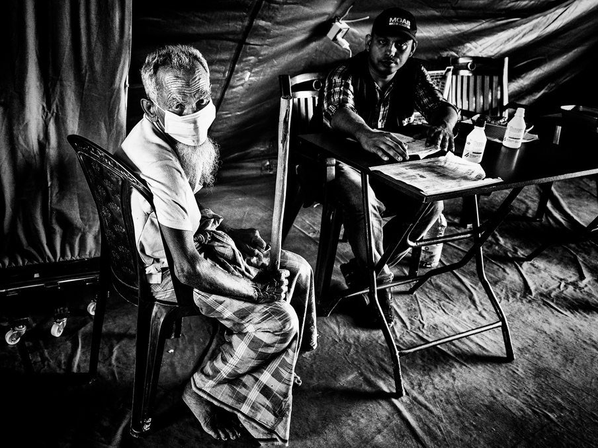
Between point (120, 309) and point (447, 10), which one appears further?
point (447, 10)

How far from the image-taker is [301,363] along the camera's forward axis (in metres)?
2.37

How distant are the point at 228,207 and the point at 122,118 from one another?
1413 mm

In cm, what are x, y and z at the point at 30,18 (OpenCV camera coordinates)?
(-117, -90, 216)

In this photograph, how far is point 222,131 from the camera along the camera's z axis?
3.79 metres

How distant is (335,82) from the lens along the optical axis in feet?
9.34

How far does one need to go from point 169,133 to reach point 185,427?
1.17 meters

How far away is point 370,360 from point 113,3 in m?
2.10

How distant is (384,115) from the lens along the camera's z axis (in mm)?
3030

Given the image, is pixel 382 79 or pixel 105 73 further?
pixel 382 79

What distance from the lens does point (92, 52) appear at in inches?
91.9

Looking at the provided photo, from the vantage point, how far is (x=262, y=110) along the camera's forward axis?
12.6 feet

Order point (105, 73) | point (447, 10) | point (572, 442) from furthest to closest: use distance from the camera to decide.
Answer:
point (447, 10) → point (105, 73) → point (572, 442)

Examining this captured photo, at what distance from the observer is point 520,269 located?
131 inches

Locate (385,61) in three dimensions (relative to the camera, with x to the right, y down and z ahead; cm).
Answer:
(50, -94, 281)

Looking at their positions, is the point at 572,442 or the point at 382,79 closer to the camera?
the point at 572,442

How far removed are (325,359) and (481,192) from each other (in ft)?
3.63

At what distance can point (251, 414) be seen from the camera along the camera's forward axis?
1889mm

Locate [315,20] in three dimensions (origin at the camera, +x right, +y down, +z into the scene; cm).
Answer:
(12, -144, 345)

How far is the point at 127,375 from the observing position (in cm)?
225

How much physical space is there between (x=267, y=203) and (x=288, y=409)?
2.26 metres

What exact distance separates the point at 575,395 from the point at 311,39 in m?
2.79

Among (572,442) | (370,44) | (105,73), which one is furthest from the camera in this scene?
(370,44)
